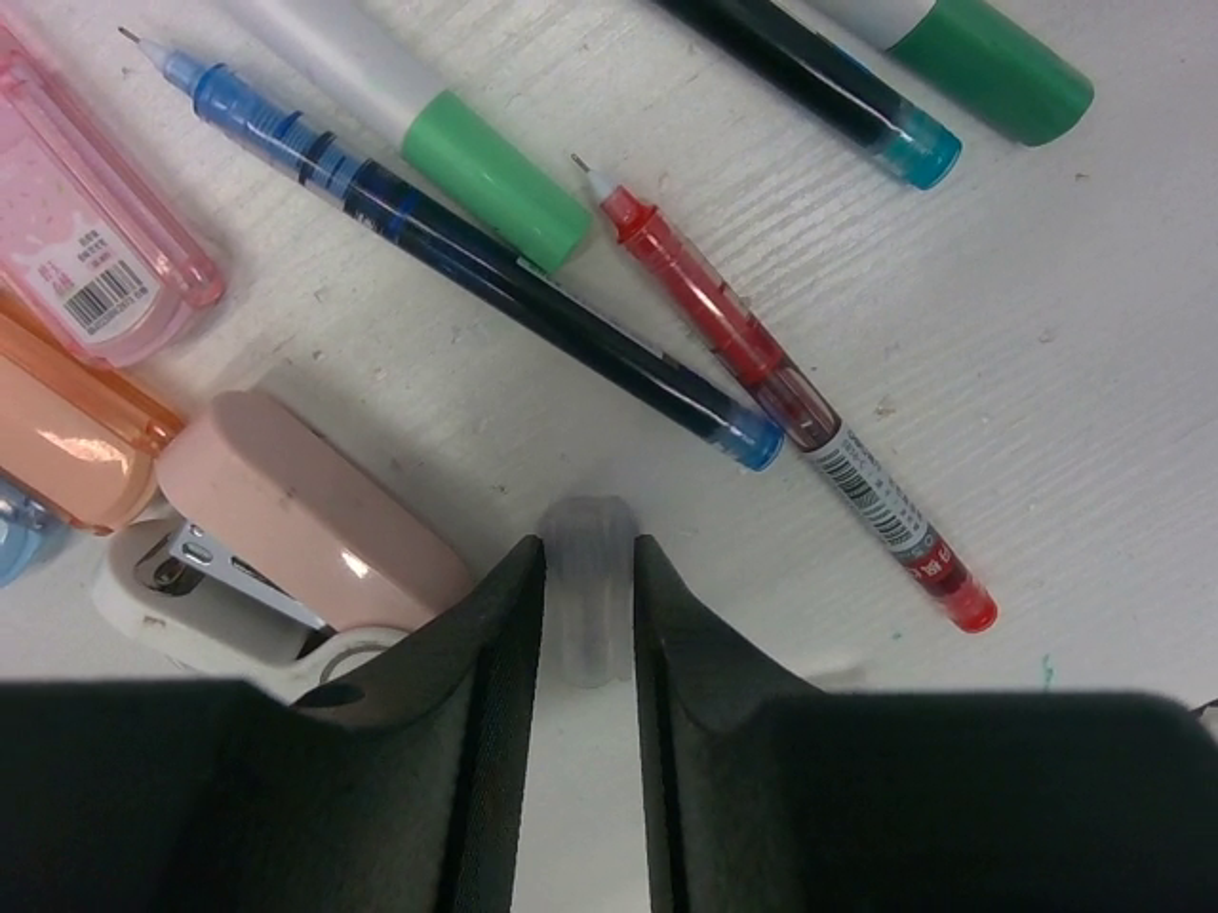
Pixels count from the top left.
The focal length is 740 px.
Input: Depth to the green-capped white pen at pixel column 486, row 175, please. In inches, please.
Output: 4.5
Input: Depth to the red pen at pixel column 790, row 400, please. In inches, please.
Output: 5.2
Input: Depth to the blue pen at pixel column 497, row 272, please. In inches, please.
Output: 4.8
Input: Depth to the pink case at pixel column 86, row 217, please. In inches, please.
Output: 4.3
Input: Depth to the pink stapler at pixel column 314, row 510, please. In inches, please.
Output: 4.8
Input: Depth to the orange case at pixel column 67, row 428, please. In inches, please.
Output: 4.8
